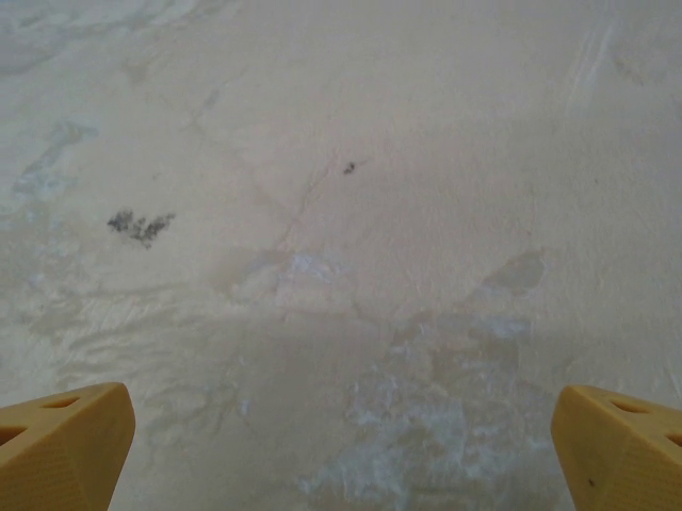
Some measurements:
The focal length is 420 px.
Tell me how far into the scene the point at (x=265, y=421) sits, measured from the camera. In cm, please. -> 13.6 centimetres.
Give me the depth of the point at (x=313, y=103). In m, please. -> 0.227 metres.
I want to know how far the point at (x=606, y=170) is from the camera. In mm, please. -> 179 millimetres.
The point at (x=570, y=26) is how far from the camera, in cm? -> 24.4 centimetres.
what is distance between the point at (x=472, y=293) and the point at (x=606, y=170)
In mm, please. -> 87 millimetres.
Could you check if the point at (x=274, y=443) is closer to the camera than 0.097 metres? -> No.
